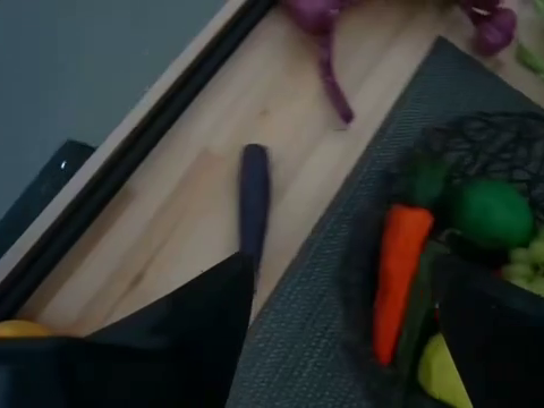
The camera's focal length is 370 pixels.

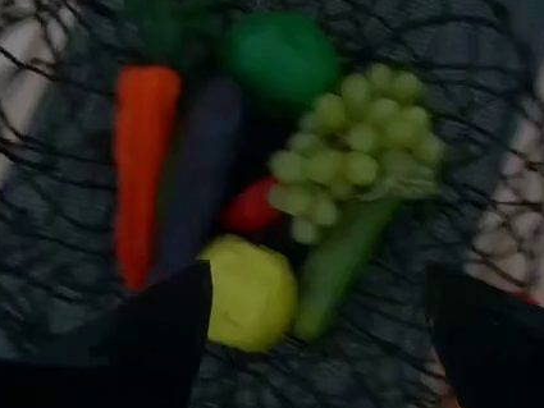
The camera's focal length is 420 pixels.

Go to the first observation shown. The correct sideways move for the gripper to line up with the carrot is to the right.
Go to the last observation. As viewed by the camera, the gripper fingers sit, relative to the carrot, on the right.
